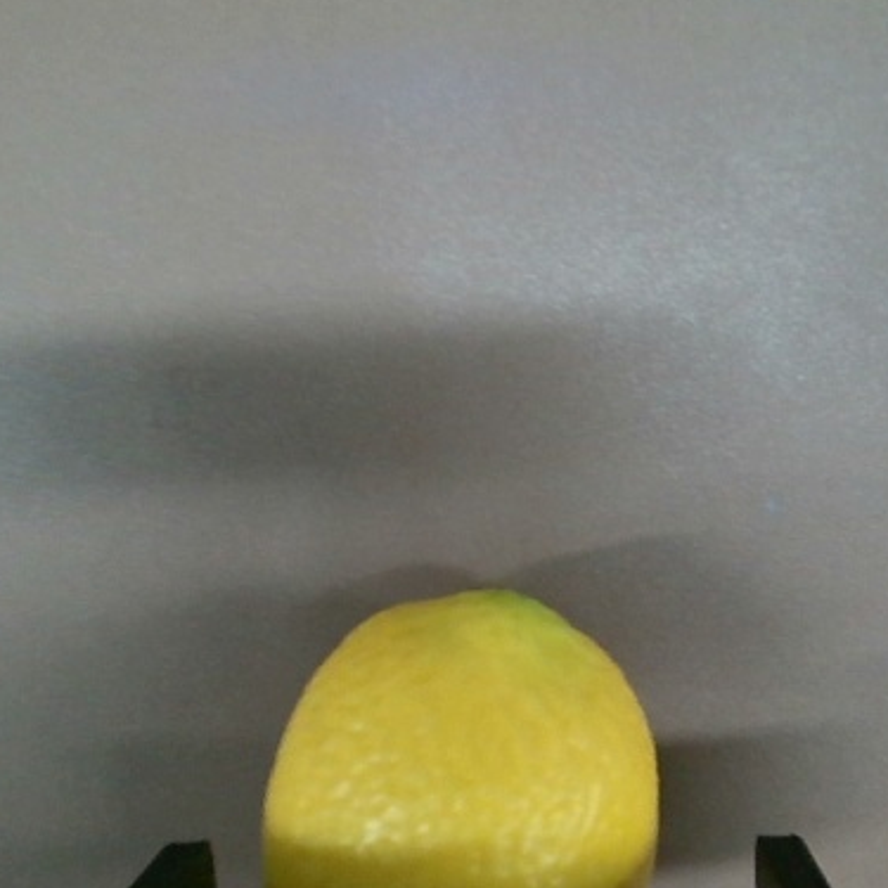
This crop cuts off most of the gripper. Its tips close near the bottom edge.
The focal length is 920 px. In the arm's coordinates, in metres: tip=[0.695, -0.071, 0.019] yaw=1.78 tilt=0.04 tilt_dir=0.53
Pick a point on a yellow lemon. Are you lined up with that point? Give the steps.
Yellow lemon: at (460, 834)
Spot straight below the gripper: (487, 851)
Gap right in the picture: about -0.002 m
Gap up in the picture: about 0.022 m
Picture right, in the arm's axes = (cos(yaw), sin(yaw)) = (cos(1.78), sin(1.78)) = (-0.208, 0.978)
Picture up, in the arm's axes = (-sin(yaw), cos(yaw)) = (-0.978, -0.208)
Move = gap right * picture right + gap up * picture up = -0.002 * (-0.208, 0.978) + 0.022 * (-0.978, -0.208) = (-0.021, -0.007) m
Target = tip + move = (0.695, -0.071) + (-0.021, -0.007) = (0.674, -0.078) m
Length of the move = sqrt((-0.021)^2 + (-0.007)^2) = 0.022 m
Lined up (within 0.02 m)? 0.022 >= 0.02, so no
